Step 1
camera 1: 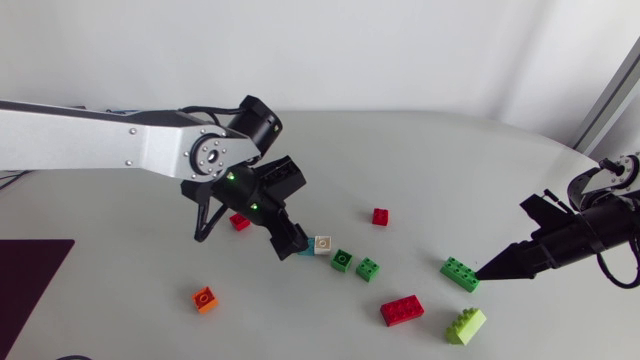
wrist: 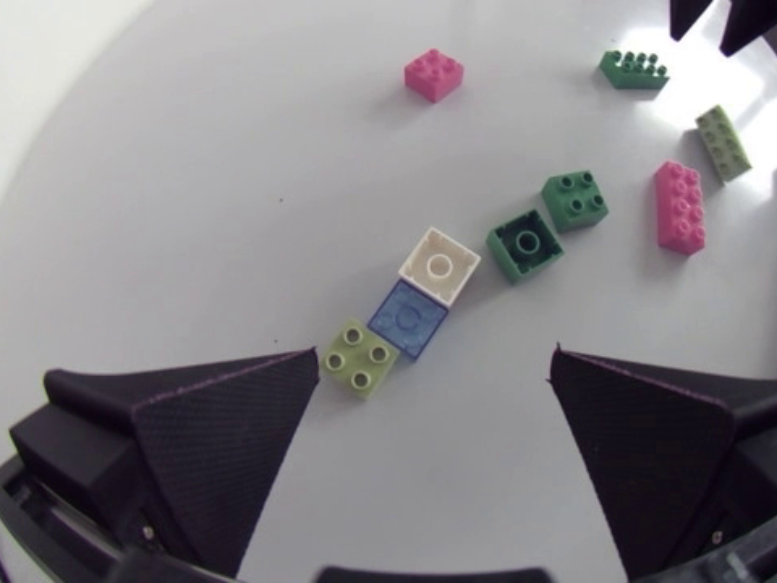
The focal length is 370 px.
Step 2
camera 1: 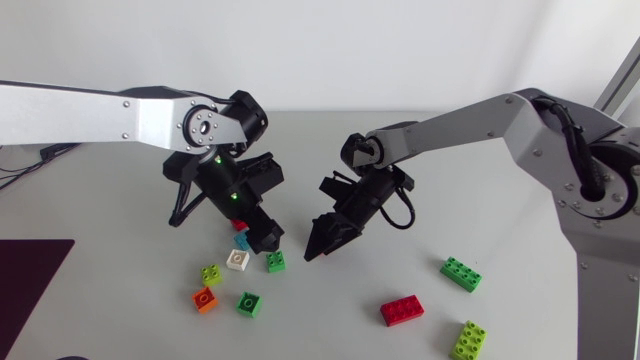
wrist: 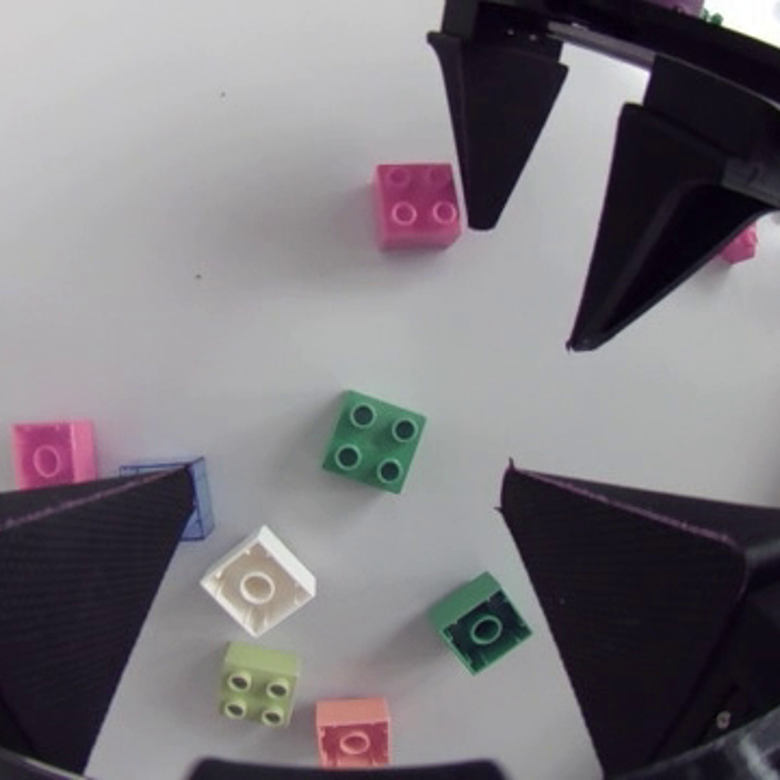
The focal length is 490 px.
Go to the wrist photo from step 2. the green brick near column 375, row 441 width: 3.2 centimetres
